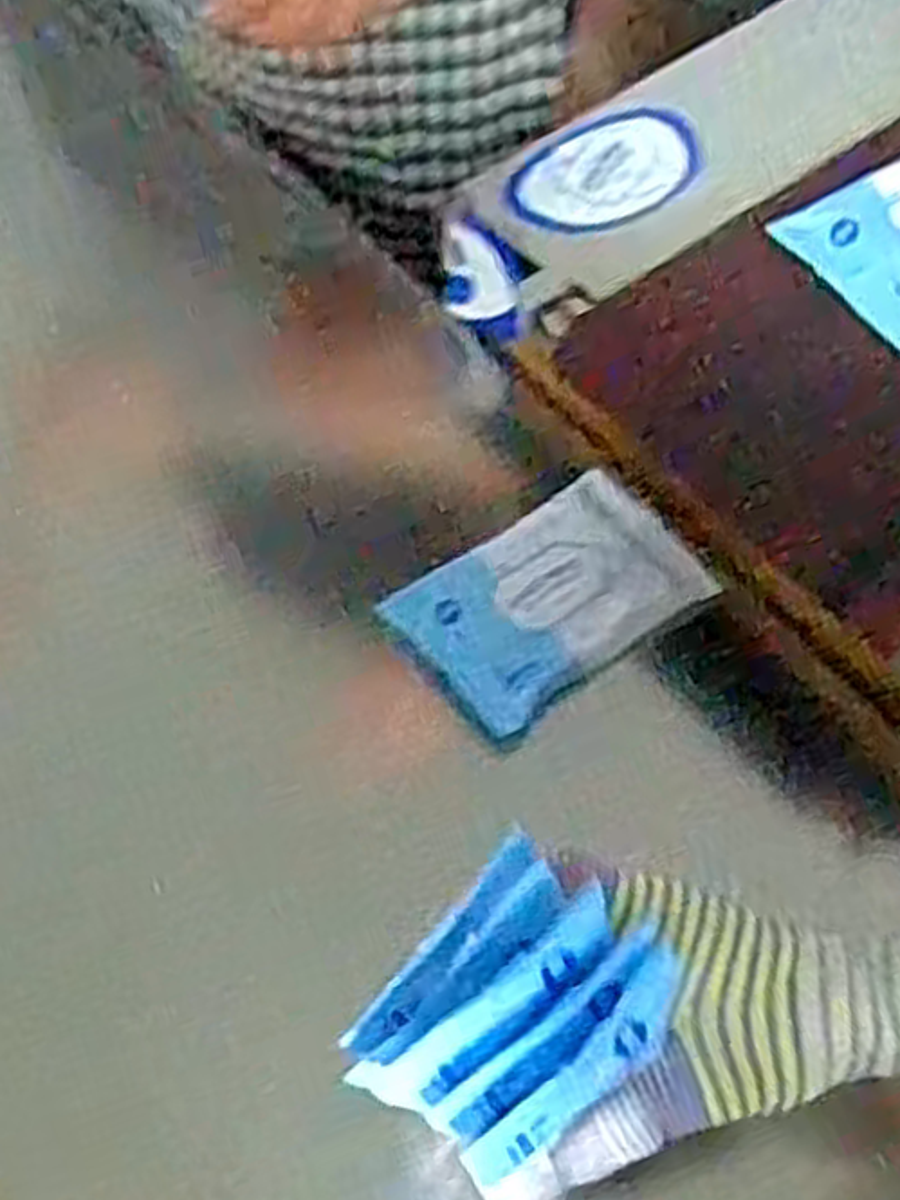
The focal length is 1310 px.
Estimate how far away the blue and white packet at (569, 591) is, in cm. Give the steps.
Opposite edges: (436, 685), (663, 522)
True size ~ 12.7 cm
Size in the image = sqrt((663 - 436)**2 + (685 - 522)**2) = 279 px
Depth = focal length * true size / size in the image = 1310 * 12.7 / 279 = 59.6 cm
